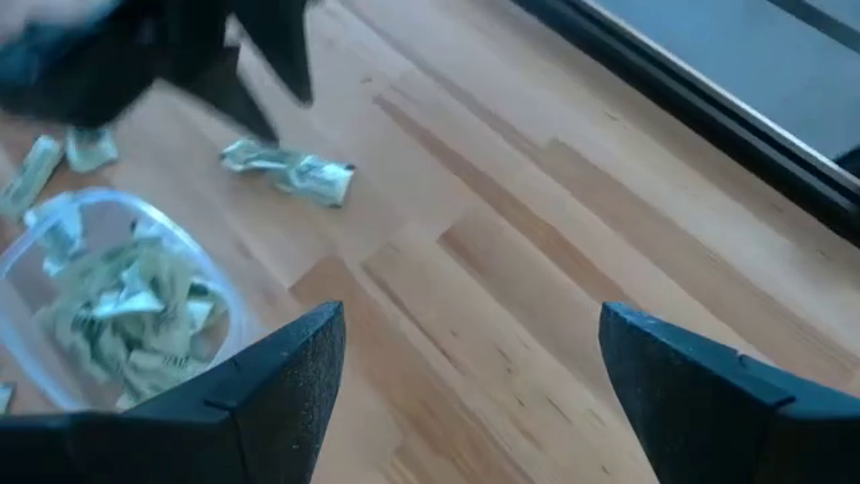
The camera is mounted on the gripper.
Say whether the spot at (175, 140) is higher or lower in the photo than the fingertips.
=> higher
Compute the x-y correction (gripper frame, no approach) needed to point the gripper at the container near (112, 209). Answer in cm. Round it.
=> left by 24 cm / down by 3 cm
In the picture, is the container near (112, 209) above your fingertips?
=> yes
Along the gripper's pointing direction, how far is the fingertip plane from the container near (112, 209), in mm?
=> roughly 198 mm
